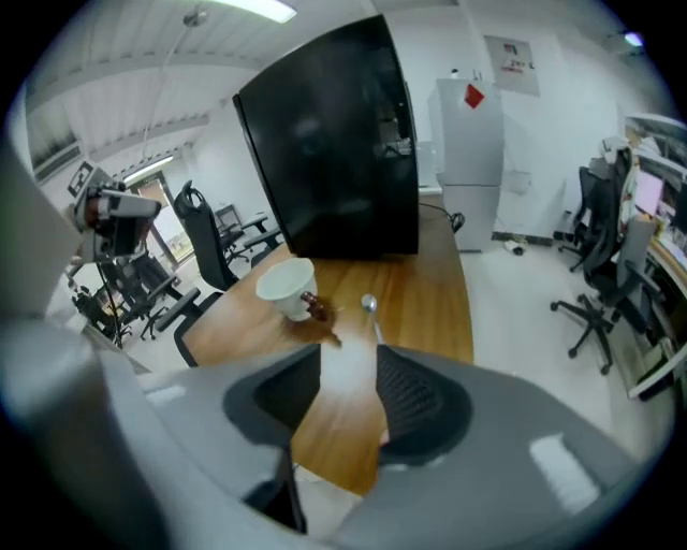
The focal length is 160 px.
**Which sits further from the lens, the spot at pixel [239, 194] or the cup located at [280, 285]?**
The spot at pixel [239, 194]

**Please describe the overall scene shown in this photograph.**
The photograph presents a wide-angle view of a bright indoor workspace, with dark gripper fingers reaching towards a wooden table. A white cup-like container, a reddish-brown item and a metallic spoon rest on the table, in front of a large black panel resembling a screen. Office chairs, a pale refrigerator-like cabinet and white walls are visible in the surroundings.

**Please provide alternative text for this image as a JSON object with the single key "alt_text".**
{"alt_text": "Fisheye view of a robotic gripper above a wooden table holding a white cup and a spoon, with office chairs in the background."}

**At what distance from the camera does the spoon located at [371, 308] appear? [centimetres]**
27.7 centimeters

